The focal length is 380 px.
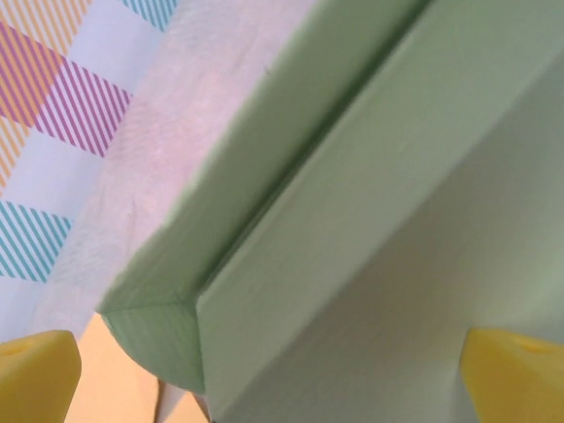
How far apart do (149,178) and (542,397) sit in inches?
13.71

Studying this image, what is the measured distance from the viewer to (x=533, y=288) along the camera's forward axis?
9.8 centimetres

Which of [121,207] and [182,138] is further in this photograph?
[121,207]

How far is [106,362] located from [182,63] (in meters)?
0.296

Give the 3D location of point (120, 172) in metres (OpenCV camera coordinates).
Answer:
(-0.177, -0.043, 0.410)

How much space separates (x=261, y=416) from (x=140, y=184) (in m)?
0.320

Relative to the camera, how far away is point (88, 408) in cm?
31.3

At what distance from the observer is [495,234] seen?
9.6cm

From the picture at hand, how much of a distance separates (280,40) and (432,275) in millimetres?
255

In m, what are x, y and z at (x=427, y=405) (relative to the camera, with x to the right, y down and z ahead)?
(0.038, 0.051, 0.102)

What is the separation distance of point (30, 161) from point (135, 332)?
1.371 ft

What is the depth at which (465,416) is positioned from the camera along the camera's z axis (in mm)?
103

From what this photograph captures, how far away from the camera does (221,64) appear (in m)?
0.342

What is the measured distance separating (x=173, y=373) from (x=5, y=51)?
43.1 centimetres

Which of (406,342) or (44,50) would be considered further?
(44,50)

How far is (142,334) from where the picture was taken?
0.095 meters

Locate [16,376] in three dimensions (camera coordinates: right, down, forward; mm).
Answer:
(-51, 31, 70)

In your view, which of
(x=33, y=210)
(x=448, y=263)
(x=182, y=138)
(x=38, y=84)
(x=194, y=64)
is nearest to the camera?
(x=448, y=263)

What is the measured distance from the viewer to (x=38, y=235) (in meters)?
0.447

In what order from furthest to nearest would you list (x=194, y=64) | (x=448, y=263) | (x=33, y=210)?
(x=33, y=210)
(x=194, y=64)
(x=448, y=263)

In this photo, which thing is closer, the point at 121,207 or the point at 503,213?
the point at 503,213

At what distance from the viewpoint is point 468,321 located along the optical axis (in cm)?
9.7

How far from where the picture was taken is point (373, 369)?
0.320 feet
